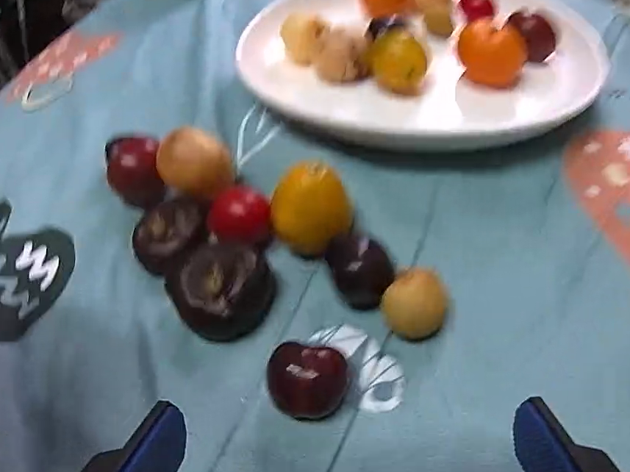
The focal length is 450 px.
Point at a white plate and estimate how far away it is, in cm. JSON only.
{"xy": [570, 75], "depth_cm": 25.9}
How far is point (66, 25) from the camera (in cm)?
115.6
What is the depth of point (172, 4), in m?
0.423
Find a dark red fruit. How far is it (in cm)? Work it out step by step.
Pixel: (305, 377)
Edges: (267, 380), (348, 380)
Apparent size = 348 - 267 = 81 px
Real size ≈ 3.0 cm
Depth = focal length · real size / apparent size = 450 · 3.0 / 81 = 16.7 cm
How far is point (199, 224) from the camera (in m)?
0.211
